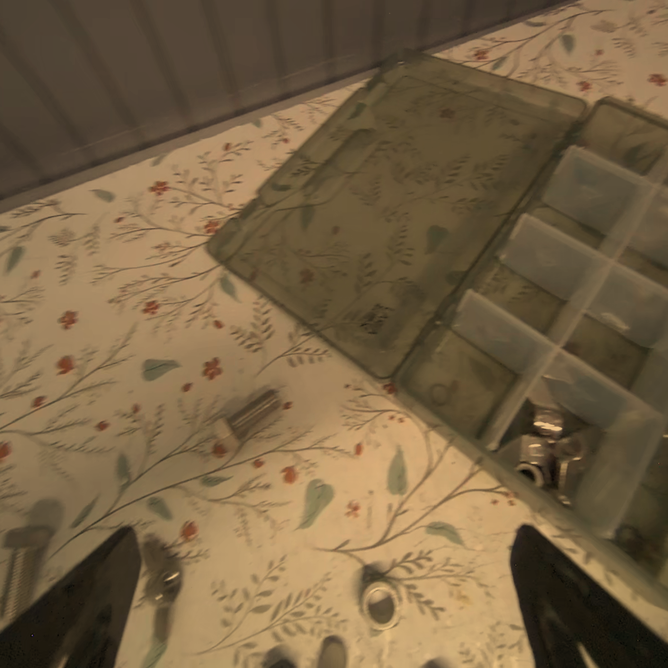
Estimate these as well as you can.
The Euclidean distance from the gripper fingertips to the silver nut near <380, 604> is 17.5 centimetres.
